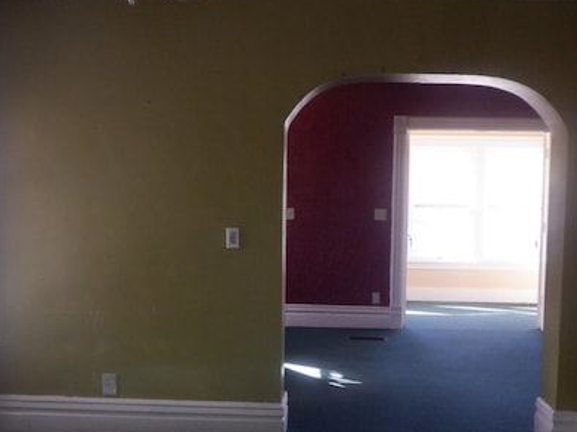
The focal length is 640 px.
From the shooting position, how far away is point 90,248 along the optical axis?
3502 millimetres

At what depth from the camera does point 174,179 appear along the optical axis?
347cm

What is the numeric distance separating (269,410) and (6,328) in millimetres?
1535

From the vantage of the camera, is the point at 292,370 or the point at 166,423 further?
the point at 292,370

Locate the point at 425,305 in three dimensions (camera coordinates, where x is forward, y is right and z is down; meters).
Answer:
(8.27, 1.79, 1.18)

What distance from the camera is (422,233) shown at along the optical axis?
8.91 meters

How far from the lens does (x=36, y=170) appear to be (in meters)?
3.52

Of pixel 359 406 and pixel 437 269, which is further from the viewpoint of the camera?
pixel 437 269

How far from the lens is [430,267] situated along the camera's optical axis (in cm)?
876

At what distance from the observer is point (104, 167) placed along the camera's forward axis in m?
3.49

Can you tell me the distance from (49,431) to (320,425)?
60.8 inches

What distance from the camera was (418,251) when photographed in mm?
8874

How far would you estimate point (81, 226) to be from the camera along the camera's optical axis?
11.5 ft

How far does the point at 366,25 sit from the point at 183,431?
7.88 feet

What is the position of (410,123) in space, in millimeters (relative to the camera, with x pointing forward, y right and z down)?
(6782, 1289, -971)

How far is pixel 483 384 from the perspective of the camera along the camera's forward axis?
4.63 m

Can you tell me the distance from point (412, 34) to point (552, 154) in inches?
41.6

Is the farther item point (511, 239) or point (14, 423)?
point (511, 239)

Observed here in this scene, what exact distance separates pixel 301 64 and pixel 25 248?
5.95 ft

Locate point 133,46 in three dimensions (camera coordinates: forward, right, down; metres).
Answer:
(3.47, -0.83, -0.90)

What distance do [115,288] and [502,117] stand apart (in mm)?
4710

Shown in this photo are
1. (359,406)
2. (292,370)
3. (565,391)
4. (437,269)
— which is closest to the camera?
(565,391)

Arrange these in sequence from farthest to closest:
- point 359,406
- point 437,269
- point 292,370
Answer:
point 437,269 → point 292,370 → point 359,406
